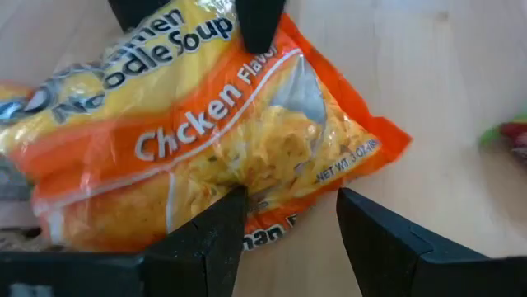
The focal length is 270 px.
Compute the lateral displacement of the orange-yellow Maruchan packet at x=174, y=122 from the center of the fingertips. The left/right gap between the gripper fingers and the orange-yellow Maruchan packet at x=174, y=122 measures 4.1 cm to the left.
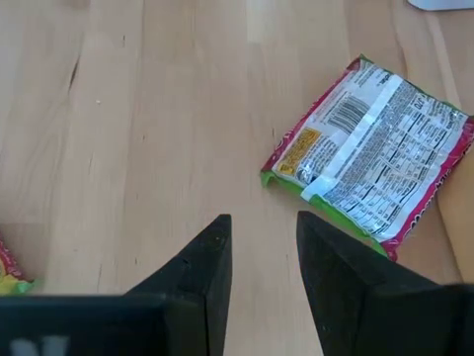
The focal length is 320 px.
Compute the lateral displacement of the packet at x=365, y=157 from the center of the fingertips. The left/right gap between the gripper fingers and the packet at x=365, y=157 measures 8.3 cm to the right.
